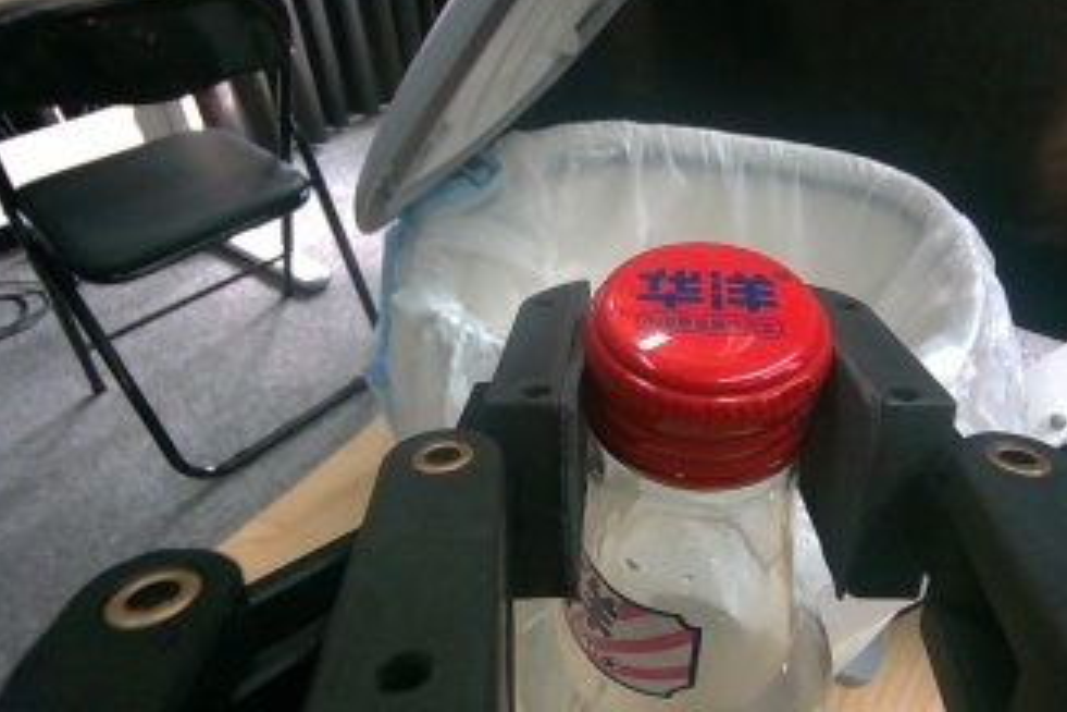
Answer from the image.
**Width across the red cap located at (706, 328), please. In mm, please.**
29

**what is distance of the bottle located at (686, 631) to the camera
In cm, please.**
9.3

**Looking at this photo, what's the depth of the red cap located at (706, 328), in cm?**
8.9

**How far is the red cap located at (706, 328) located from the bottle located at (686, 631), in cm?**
4.0

